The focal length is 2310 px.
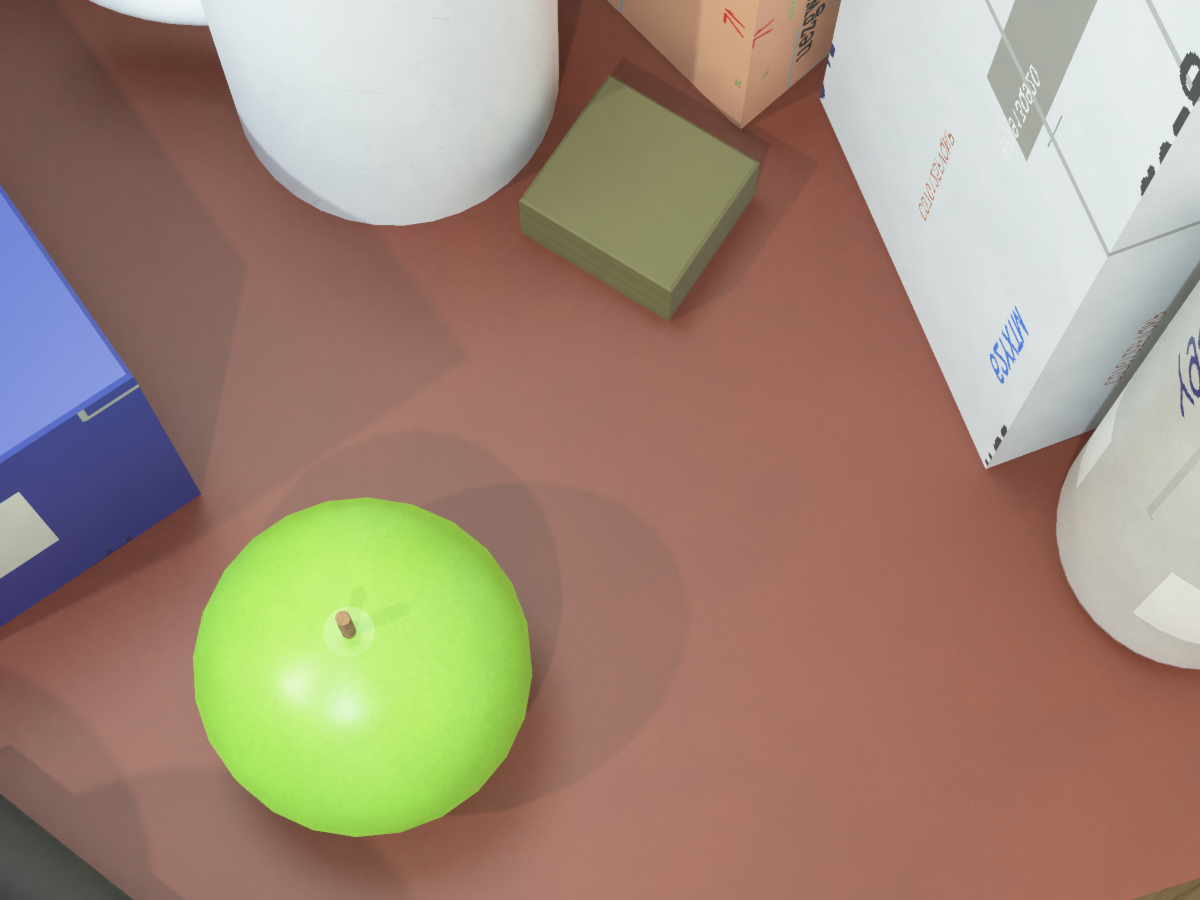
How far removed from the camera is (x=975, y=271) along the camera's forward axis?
413 millimetres

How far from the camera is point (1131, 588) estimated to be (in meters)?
0.411

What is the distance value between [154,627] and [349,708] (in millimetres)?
74

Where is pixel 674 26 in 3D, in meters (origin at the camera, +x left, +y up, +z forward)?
(-0.015, 0.085, 0.461)

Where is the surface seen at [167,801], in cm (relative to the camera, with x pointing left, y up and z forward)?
(8.1, -6.6, 43.2)

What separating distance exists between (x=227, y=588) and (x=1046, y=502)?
16.1 cm

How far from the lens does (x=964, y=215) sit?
40.7 cm

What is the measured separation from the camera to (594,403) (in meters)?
0.456

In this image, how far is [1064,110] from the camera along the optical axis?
342mm

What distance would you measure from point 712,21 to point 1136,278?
0.117 meters

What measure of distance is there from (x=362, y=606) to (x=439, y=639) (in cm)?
1.4

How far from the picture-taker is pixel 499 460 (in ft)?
1.484

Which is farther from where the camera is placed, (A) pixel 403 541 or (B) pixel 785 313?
(B) pixel 785 313

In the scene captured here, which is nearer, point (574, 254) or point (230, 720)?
point (230, 720)

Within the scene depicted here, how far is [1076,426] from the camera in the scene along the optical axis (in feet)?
1.464

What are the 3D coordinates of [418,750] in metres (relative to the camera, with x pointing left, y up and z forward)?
(0.030, -0.050, 0.388)

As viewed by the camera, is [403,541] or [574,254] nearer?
[403,541]

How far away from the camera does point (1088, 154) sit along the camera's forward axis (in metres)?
0.339

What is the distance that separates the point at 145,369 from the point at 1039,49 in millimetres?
198

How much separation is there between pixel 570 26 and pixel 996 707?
165 mm

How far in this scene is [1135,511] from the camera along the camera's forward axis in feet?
1.277
